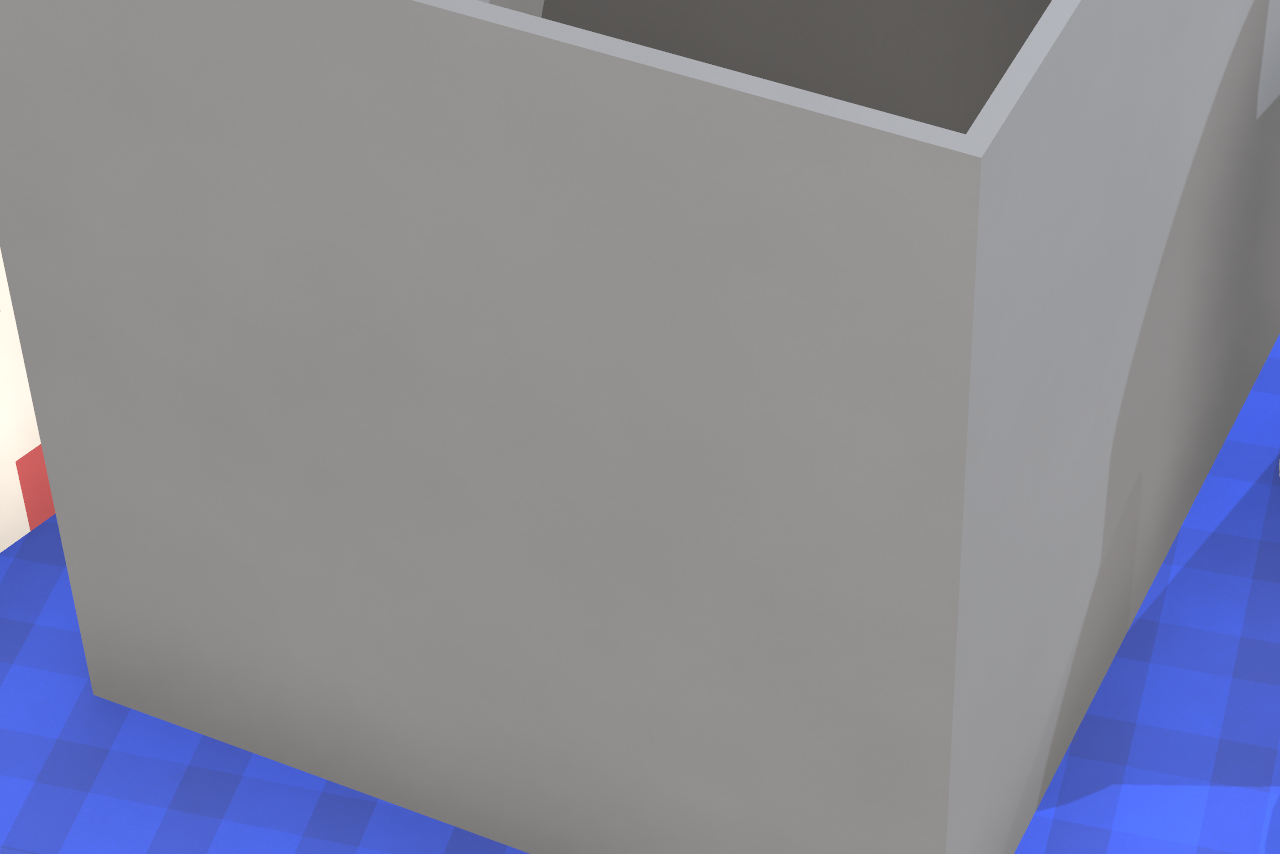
Question: From the camera, how far is the spot at (912, 454)? Reply in plain English.
Answer: The estimated depth of the spot at (912, 454) from the camera is 23.5 inches.

Question: Is it more than 16 inches from the camera to the spot at (263, 5)? Answer yes or no.
Answer: Yes

Question: Could you estimate how far the spot at (2, 287) is from the camera? Reply in plain English.
Answer: The spot at (2, 287) lies at roughly 29.7 inches from the camera.

Question: What's the range from the camera to the spot at (410, 107)? Reply in plain English.
Answer: The distance from the camera to the spot at (410, 107) comes out to 23.5 inches.

Question: From where the camera is, is the spot at (463, 388) the more distant one compared to the spot at (1134, 574)? Answer yes or no.
Answer: No

Question: How far apart are the spot at (1134, 574) and the spot at (463, 388) in real space, point to point? Reply in plain English.
Answer: From the spot at (1134, 574) to the spot at (463, 388) it is 7.4 inches.

Question: If I'm looking through this camera, how far away is the spot at (1124, 289)? Reply in plain English.
Answer: Along the camera's viewing axis, the spot at (1124, 289) is 26.2 inches out.

